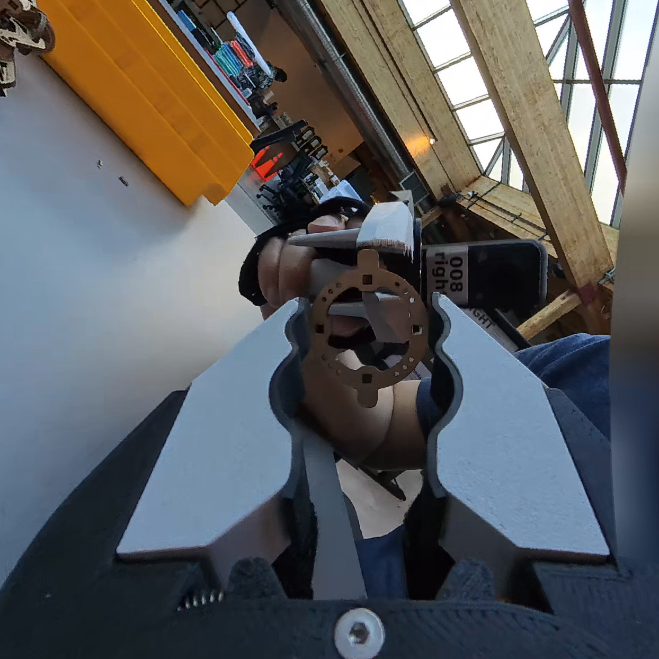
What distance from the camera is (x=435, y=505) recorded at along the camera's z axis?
76mm

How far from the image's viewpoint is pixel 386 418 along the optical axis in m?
0.47

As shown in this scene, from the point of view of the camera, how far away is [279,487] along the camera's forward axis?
2.87 inches

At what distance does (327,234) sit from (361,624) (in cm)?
16.6

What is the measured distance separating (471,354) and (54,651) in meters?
0.09

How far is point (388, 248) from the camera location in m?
0.15

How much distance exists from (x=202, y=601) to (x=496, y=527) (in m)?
0.04

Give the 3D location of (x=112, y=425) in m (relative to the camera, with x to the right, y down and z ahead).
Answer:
(-0.095, 0.043, 0.203)

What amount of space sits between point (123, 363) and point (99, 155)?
0.847ft

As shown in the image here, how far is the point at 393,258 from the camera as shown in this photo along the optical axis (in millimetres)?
234

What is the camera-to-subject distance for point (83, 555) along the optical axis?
0.07 m

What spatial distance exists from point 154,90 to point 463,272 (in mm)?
380

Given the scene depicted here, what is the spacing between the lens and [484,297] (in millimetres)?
278

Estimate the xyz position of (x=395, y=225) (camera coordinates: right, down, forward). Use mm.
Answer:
(29, -42, 171)

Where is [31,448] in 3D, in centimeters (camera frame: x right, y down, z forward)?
(-10.4, 4.3, 16.5)

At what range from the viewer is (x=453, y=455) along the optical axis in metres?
0.07

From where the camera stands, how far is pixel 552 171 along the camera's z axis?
4.61 m
